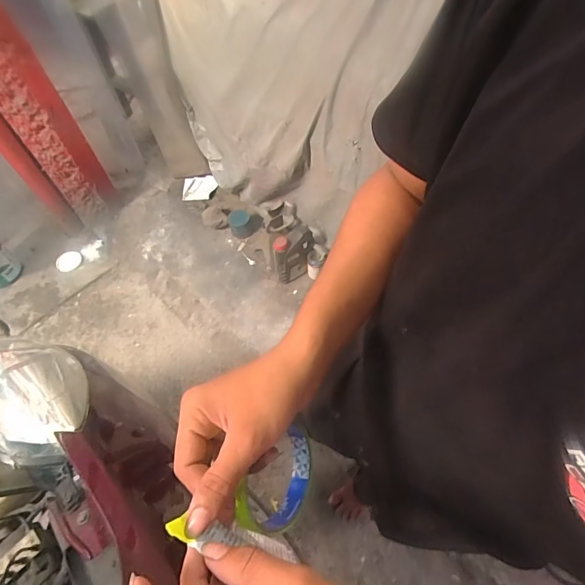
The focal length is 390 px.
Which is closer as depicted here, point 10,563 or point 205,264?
point 10,563

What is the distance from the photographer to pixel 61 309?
1656mm

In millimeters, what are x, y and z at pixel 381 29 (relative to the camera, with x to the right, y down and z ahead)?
(223, -657, 948)

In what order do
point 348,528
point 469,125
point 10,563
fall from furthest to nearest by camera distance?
point 348,528 → point 10,563 → point 469,125

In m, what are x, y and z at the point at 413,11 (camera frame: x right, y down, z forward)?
(0.290, -0.675, 0.908)

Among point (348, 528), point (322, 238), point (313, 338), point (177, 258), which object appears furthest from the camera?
point (177, 258)

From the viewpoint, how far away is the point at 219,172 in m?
1.76

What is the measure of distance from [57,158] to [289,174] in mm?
915

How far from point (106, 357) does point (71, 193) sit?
71.8 cm

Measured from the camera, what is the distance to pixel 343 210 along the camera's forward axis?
1.32m

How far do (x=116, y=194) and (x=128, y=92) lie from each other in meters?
0.63

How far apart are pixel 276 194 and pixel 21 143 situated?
3.106 ft

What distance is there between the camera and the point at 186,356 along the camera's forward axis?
1.53 meters

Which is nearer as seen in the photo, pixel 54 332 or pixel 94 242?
pixel 54 332

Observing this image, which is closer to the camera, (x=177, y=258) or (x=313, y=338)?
(x=313, y=338)

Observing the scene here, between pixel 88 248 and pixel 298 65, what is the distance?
1.29 meters

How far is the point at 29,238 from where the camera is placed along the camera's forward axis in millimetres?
1792

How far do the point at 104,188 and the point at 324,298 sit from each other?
1.71m

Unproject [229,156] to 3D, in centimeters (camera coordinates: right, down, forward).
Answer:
(-26.7, -58.7, 166.0)

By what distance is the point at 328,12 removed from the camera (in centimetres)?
103.1

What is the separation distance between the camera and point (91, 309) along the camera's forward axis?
1.66m

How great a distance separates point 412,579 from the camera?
1190 millimetres

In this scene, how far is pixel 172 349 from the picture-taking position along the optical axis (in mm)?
1558
